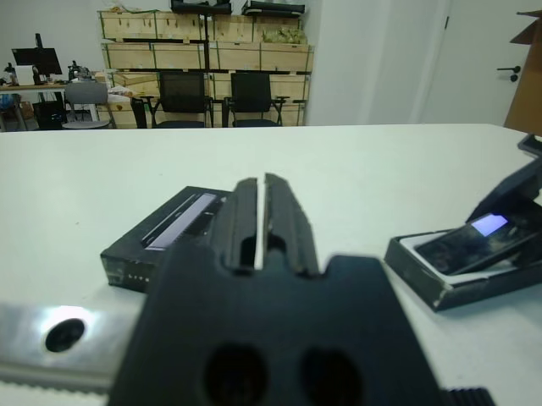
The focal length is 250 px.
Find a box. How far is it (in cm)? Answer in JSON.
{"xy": [130, 261], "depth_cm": 14.5}
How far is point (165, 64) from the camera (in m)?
2.565
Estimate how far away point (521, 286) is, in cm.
15.7
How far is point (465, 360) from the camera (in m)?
0.118
